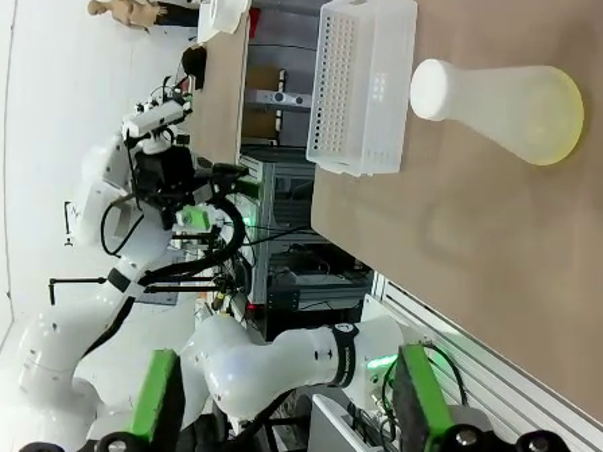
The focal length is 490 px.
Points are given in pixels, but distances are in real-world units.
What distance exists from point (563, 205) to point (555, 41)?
0.574ft

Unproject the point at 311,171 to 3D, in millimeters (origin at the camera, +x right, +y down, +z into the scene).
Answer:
(43, -228, 2029)

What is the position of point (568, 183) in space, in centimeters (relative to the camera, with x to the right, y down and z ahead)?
(27.2, -4.4, 44.4)

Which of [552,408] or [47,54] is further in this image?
[47,54]

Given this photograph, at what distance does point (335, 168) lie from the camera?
77.3cm

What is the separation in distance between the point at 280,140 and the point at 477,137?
3405 millimetres

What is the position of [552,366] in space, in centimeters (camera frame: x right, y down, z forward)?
(26.4, 14.4, 44.8)

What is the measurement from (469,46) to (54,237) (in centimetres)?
397.5

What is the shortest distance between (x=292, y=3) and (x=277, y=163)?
2.004 meters

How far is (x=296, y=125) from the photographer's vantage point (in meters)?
3.607

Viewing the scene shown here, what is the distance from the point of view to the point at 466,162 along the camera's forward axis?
1.944ft

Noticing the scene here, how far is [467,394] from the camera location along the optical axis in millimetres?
763

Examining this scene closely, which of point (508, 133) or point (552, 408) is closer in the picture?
point (508, 133)

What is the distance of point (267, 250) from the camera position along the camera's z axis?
1.939 m

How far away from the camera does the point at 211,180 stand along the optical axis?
0.639 metres

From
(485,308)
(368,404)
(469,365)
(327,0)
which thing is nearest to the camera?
(485,308)

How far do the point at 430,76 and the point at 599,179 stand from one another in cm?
19.5

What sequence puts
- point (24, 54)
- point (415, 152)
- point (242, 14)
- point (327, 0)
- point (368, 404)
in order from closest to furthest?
point (415, 152) → point (368, 404) → point (242, 14) → point (327, 0) → point (24, 54)

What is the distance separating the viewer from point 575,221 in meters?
0.435

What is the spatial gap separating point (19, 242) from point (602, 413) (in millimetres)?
4250

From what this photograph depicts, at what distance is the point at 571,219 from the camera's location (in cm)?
43.9

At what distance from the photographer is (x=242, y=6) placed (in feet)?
5.194

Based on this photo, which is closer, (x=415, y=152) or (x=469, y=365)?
(x=415, y=152)
